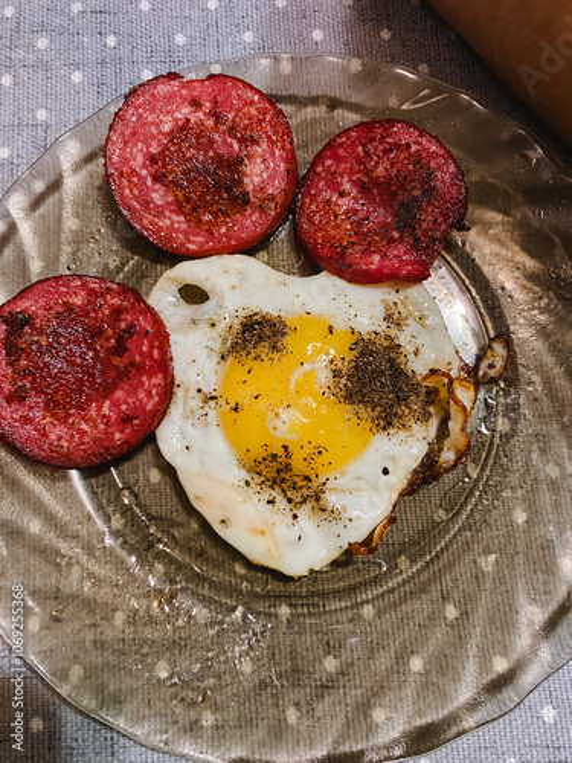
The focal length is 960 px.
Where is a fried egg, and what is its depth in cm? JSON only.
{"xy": [305, 405], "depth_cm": 26.5}
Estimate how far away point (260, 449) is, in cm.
26.7
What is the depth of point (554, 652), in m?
0.274
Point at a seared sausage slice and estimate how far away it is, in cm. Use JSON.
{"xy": [202, 164], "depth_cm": 27.4}
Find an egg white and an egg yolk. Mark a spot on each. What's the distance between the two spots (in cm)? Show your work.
Egg white: pixel (220, 457), depth ≈ 27.1 cm
Egg yolk: pixel (292, 403), depth ≈ 26.4 cm
Gap in the image plane ≈ 2.5 cm
Depth gap = 27.1 - 26.4 = 0.7 cm
Straight-line distance = sqrt(gap in the image plane^2 + depth gap^2) = sqrt(2.5^2 + 0.7^2) = 2.6 cm
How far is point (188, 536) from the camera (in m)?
0.282
